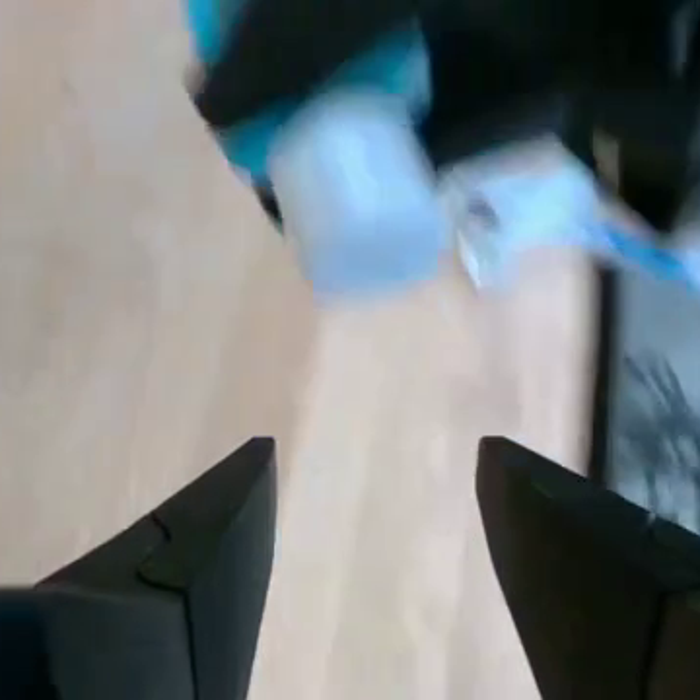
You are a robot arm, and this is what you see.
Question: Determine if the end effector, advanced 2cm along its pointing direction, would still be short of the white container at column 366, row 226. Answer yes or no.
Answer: no

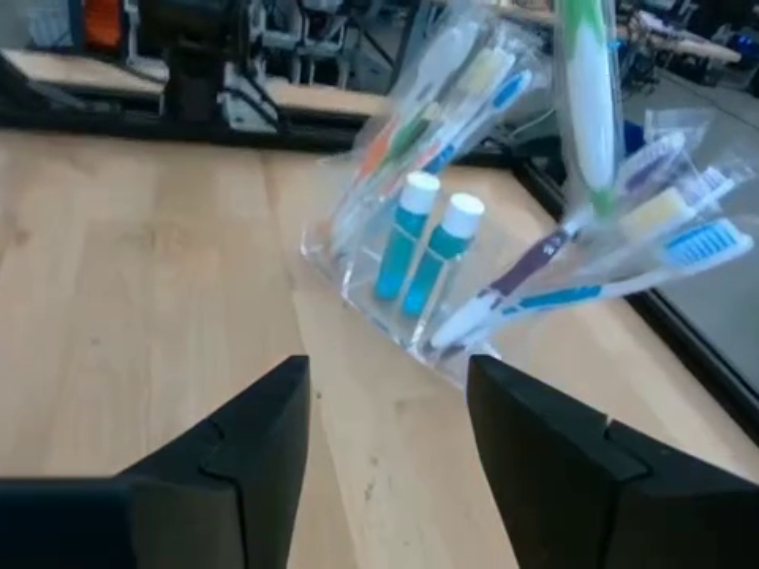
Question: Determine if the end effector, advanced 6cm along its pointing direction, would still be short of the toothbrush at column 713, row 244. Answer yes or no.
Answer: yes

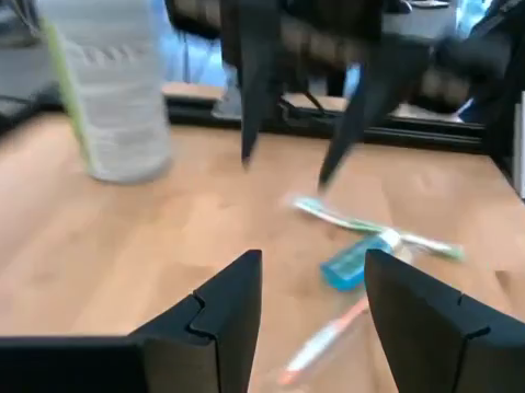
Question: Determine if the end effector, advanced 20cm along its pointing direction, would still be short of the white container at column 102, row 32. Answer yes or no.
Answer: yes

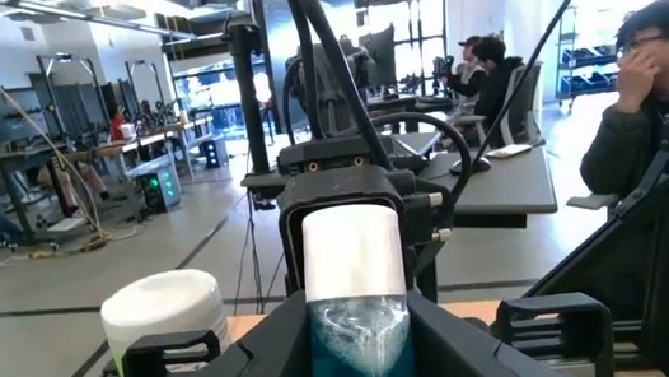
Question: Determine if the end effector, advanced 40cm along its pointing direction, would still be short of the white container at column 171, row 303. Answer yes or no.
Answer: no

